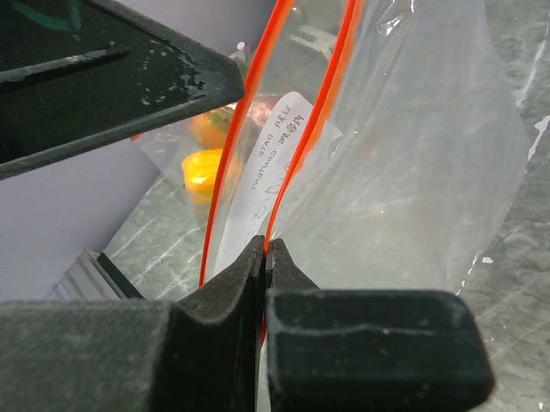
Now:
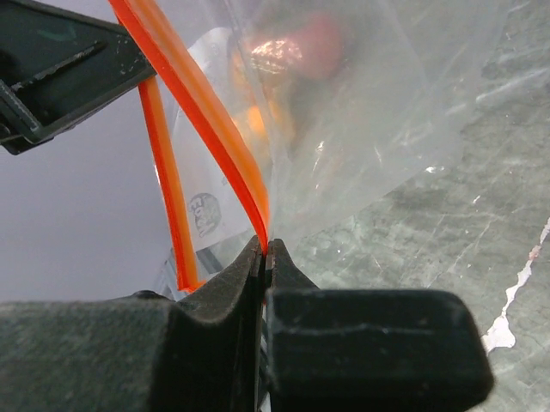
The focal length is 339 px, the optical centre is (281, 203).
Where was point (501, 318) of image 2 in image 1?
hidden
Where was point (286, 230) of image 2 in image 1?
hidden
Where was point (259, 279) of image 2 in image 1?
on the gripper
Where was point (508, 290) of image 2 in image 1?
hidden
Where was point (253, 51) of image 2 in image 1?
hidden
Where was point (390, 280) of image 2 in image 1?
hidden
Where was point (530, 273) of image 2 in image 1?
hidden
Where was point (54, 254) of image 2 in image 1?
out of view
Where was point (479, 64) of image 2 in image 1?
[411, 174]
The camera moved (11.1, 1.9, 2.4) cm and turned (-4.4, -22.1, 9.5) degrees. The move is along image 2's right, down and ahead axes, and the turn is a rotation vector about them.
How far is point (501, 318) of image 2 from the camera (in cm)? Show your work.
In image 1: hidden, so can't triangulate
Depth ≈ 21.3 cm
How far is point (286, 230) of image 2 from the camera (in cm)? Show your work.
In image 1: hidden, so can't triangulate
Depth ≈ 40.5 cm
